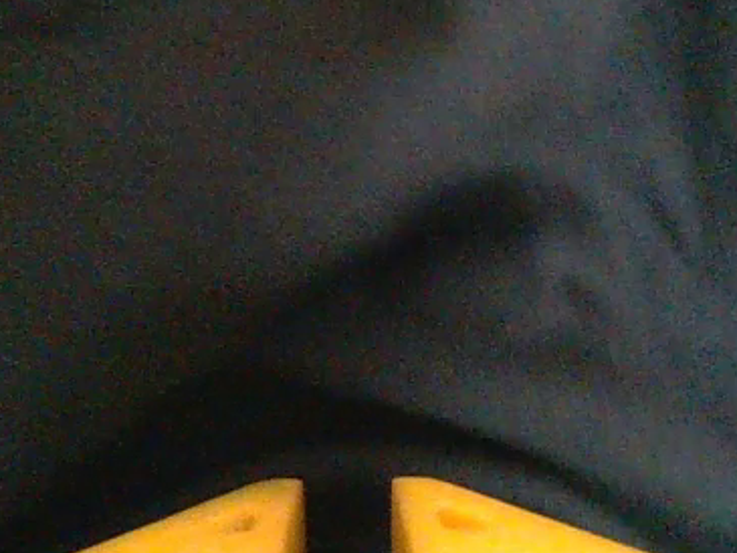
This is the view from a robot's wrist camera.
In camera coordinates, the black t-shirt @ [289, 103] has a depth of 10.6 centimeters.
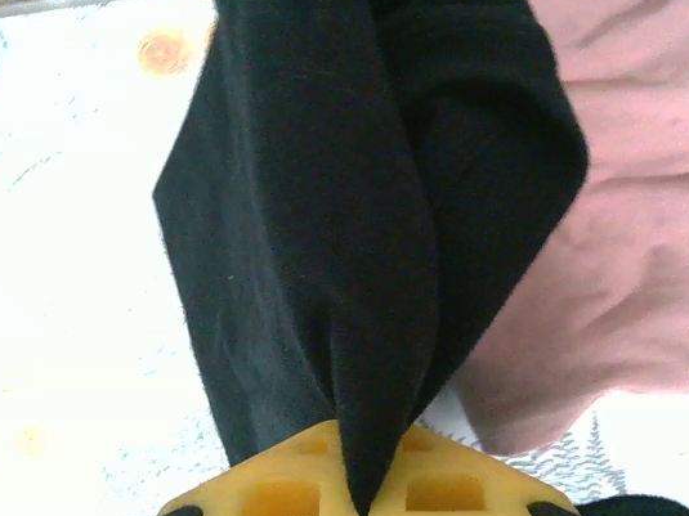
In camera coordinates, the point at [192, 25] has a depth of 31.6 centimeters.
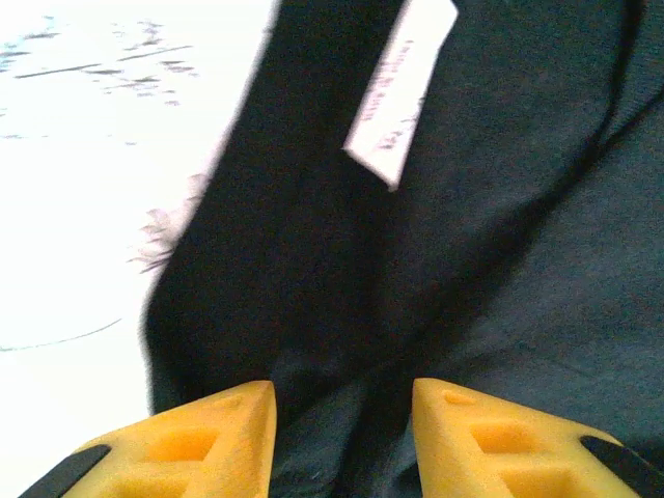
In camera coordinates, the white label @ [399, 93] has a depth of 9.2 centimeters.
